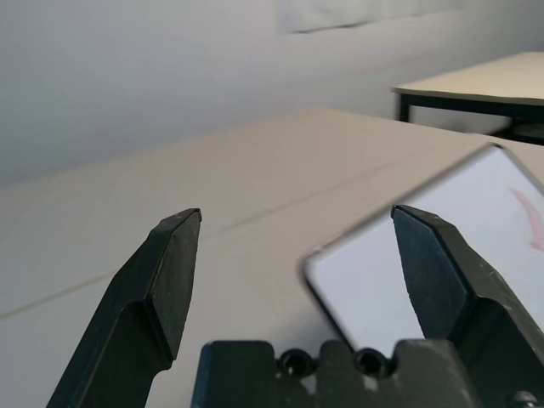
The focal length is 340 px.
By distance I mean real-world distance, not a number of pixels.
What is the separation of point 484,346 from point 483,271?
0.017m

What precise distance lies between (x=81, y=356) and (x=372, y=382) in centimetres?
5.3

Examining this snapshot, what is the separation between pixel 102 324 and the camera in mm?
69

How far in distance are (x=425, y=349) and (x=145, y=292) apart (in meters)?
0.059

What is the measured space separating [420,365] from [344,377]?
0.013m

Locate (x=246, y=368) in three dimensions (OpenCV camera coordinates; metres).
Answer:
(-0.004, 0.027, 0.055)

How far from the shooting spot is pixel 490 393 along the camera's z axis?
0.234 ft

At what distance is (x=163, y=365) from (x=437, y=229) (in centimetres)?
8.2

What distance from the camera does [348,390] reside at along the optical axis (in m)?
0.052

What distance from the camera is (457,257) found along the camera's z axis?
8.2 cm

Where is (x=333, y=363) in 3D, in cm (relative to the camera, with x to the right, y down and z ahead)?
(1.0, 2.7, 5.6)

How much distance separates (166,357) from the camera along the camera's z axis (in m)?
0.087

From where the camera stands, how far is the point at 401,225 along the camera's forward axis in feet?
0.365

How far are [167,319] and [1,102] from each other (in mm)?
815

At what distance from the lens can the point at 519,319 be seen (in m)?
0.066

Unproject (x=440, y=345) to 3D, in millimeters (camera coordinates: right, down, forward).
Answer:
(30, 25, 58)

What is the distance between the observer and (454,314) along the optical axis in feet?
0.258

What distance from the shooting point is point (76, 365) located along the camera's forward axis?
62 mm
